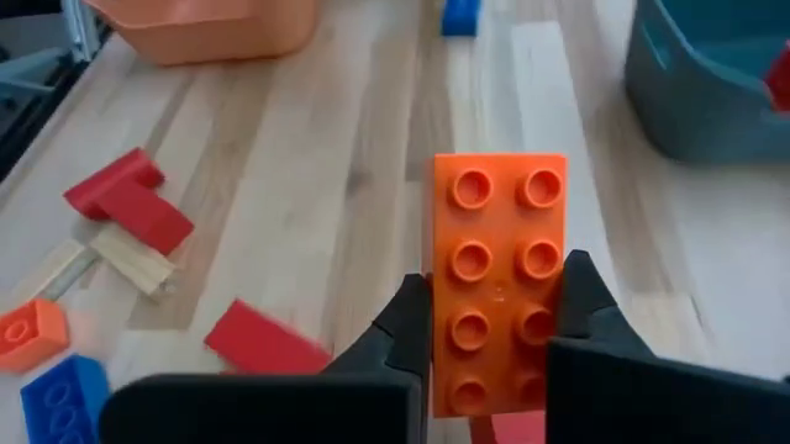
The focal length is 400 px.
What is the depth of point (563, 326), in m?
0.071
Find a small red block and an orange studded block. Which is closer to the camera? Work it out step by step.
Small red block: at (152, 220), depth ≈ 26.9 cm
Orange studded block: at (498, 190), depth ≈ 9.0 cm
Comparison: 9.0 < 26.9
Answer: orange studded block
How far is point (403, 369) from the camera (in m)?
0.064
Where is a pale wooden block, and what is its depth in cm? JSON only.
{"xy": [136, 259], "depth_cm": 27.1}
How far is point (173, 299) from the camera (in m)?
0.268
